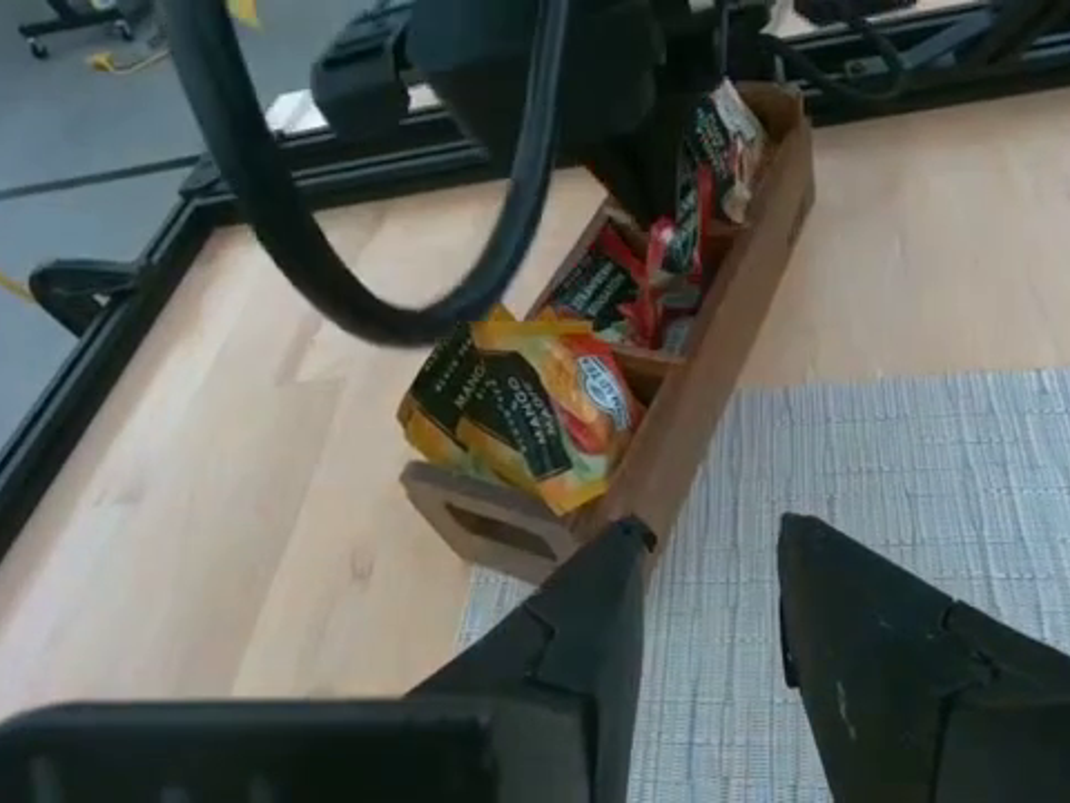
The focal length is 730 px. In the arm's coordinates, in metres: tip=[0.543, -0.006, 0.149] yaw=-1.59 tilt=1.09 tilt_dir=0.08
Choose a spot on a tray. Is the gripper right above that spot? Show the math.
Tray: pixel (732, 268)
Going straight down, the gripper lands at: (770, 790)
Offset right in the picture ≈ 0.011 m, ignoring height (the point only appears left of the landing spot because of the viewpoint)
Offset up in the picture ≈ 0.173 m
Picture right, in the arm's axes = (cos(yaw), sin(yaw)) = (cos(-1.59), sin(-1.59)) = (-0.019, -1.000)
Picture up, in the arm's axes = (-sin(yaw), cos(yaw)) = (1.000, -0.019)
Move = offset right · picture right + offset up · picture up = 0.011 · (-0.019, -1.000) + 0.173 · (1.000, -0.019) = (0.173, -0.014) m
Goal = tip + move = (0.543, -0.006) + (0.173, -0.014) = (0.716, -0.020) m
Distance to move = √(0.173² + (-0.014)²) = 0.174 m
Lined up (within 0.02 m)? 0.174 ≥ 0.02, so no
